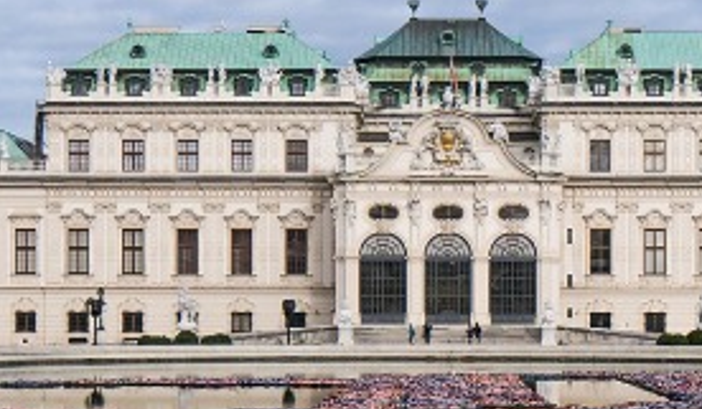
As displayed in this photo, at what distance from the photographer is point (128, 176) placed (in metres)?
80.1

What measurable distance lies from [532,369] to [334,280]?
21.9 metres

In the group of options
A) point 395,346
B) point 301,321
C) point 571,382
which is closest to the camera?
point 571,382

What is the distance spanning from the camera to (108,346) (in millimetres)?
64018

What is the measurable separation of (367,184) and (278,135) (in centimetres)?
577

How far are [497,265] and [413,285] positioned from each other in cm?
393

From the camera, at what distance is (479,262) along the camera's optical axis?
251 feet

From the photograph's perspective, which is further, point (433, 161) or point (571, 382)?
point (433, 161)

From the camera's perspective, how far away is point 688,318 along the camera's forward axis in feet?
259

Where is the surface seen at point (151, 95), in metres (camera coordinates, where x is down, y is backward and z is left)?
(-5.06, -80.05, 9.26)

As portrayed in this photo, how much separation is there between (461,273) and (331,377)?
985 inches

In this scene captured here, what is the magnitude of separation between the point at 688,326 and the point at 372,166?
16.6 meters

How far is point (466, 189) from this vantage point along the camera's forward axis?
76930mm

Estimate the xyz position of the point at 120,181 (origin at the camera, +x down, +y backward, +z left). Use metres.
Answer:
(-1.05, -80.28, 10.73)

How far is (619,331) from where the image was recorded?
2947 inches

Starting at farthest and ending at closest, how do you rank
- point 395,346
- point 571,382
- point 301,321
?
point 301,321, point 395,346, point 571,382

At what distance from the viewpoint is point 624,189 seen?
79.6 m

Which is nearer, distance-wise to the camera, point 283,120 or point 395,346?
point 395,346

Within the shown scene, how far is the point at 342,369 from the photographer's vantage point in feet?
193

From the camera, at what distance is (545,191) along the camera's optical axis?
76.5 metres

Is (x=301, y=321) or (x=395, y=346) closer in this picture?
(x=395, y=346)

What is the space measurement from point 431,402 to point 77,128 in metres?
45.7

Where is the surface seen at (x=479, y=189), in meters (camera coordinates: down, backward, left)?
(-0.68, -76.79, -5.78)
